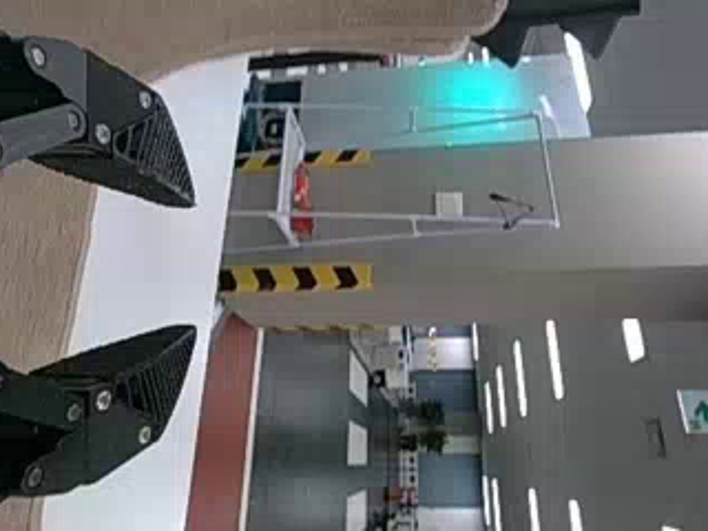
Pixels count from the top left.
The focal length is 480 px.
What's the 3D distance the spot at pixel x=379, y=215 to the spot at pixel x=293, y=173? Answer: Looks like 0.46 meters.
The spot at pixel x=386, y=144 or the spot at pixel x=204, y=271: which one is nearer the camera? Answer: The spot at pixel x=204, y=271, I think.
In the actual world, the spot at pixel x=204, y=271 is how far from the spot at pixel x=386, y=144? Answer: Somewhere around 2.02 meters.
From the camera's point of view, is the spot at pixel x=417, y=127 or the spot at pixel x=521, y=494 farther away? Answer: Probably the spot at pixel x=521, y=494.
